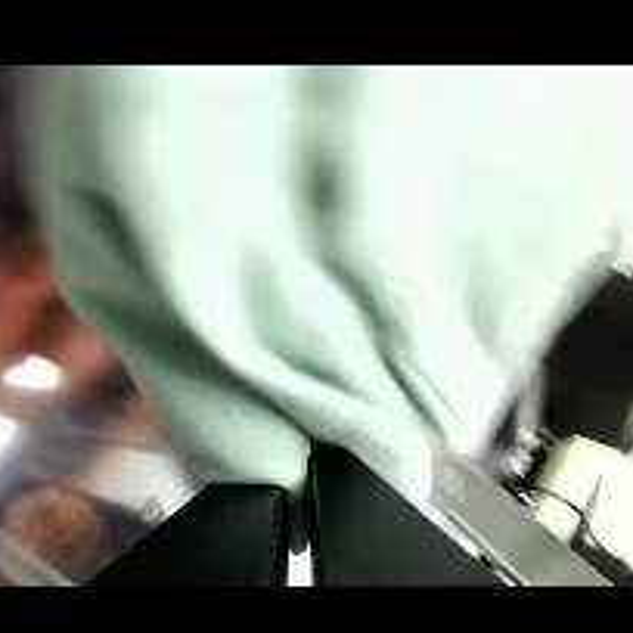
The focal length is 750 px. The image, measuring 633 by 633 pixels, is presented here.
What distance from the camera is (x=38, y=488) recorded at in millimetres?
260

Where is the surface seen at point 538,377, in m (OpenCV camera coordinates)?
(0.170, 0.046, 0.574)

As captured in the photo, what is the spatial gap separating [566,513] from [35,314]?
626mm

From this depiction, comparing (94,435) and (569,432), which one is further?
(569,432)

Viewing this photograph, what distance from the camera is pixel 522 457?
64.3 centimetres

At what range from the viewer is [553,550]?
0.423 meters

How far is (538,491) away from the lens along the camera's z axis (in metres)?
0.664

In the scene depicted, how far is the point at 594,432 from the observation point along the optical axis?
58.1cm

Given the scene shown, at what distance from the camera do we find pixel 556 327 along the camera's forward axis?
54.2 centimetres

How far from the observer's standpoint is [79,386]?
10.25 inches

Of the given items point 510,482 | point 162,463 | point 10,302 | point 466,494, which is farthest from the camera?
point 510,482

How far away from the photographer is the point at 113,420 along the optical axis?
0.921 ft

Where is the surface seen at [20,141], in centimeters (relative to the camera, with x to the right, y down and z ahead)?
(-8.3, -4.9, 20.9)

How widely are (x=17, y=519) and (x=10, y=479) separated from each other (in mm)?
17

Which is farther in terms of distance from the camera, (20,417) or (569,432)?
(569,432)

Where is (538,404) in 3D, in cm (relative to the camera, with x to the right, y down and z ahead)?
(17.8, 7.1, 60.0)

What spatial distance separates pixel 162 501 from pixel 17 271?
13.9 cm

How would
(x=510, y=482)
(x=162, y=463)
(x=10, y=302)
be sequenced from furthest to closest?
(x=510, y=482)
(x=162, y=463)
(x=10, y=302)

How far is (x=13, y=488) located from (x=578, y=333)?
0.407 meters

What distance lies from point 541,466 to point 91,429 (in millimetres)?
507

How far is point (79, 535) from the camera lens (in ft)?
0.932

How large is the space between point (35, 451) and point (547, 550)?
297 millimetres

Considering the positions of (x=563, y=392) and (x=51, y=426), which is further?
(x=563, y=392)
